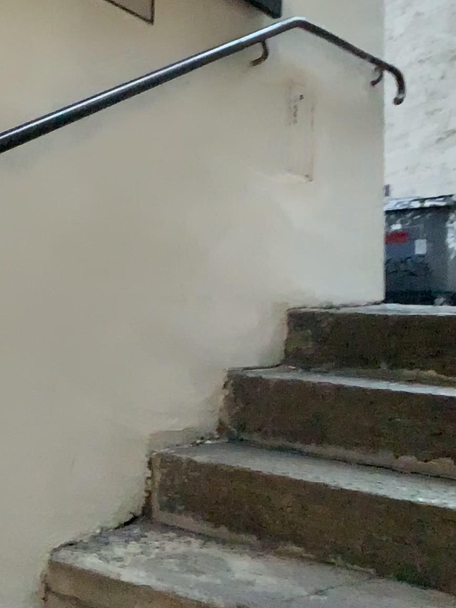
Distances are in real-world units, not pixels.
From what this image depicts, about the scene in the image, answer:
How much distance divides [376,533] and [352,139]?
1661 mm

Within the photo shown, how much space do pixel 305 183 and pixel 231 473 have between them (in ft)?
3.65

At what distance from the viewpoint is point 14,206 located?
1662 mm

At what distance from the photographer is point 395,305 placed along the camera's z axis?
243 centimetres

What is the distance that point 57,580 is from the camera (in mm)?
1688

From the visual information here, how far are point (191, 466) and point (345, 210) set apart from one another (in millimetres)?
1283

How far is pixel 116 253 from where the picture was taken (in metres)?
1.93

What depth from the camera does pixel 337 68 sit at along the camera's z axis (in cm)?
276

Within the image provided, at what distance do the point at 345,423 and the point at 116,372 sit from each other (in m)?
0.55

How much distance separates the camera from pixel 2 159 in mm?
1626

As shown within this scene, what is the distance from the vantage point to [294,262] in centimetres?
258

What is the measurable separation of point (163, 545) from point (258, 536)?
19cm

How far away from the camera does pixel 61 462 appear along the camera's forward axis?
5.89 ft

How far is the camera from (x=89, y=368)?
1857 mm

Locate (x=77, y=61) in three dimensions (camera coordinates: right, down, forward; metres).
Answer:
(-0.33, -0.54, 1.83)

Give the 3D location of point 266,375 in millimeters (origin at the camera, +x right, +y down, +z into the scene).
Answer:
(99, 184, 2197)

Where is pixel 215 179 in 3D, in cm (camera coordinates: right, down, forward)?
(-3, -34, 225)
